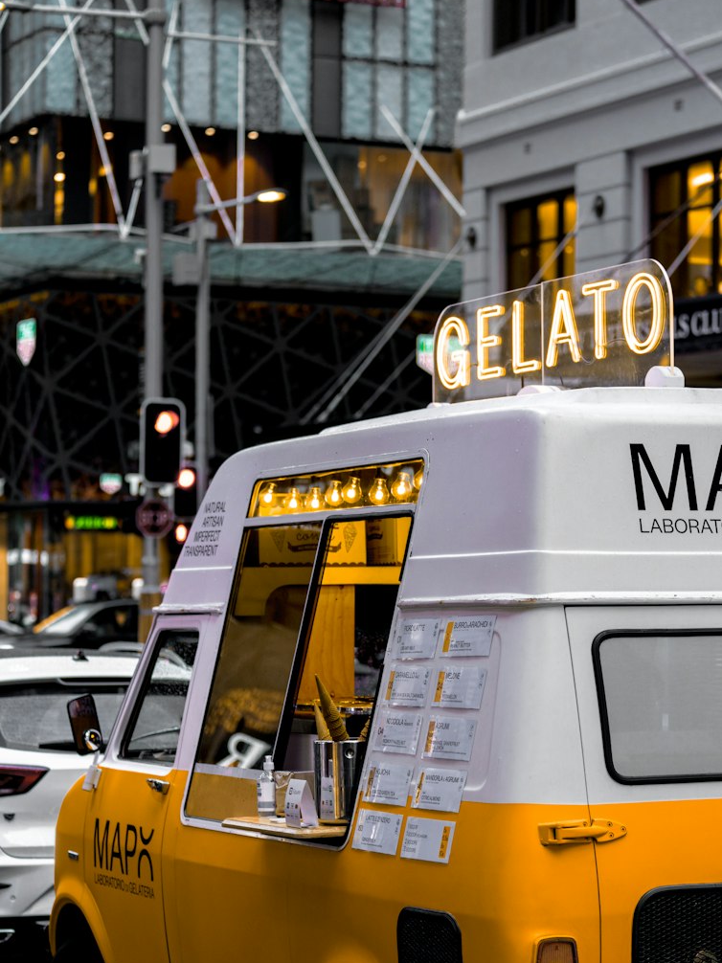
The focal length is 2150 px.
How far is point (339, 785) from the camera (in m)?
6.95
